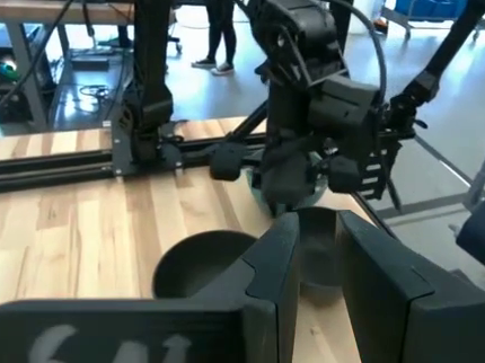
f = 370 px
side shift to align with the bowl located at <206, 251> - 10.9 centimeters to the left
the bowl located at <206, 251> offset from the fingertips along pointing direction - 31.0 centimeters
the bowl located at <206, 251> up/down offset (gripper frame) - 21.4 centimeters down
